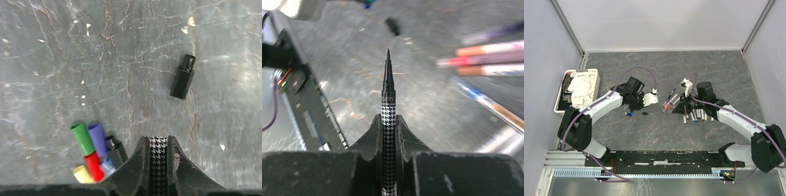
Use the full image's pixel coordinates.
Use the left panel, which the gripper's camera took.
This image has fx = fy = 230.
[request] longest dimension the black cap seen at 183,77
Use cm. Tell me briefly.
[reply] Around 3.4 cm, longest side.
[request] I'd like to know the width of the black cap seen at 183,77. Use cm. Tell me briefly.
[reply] Best guess: 1.3 cm.
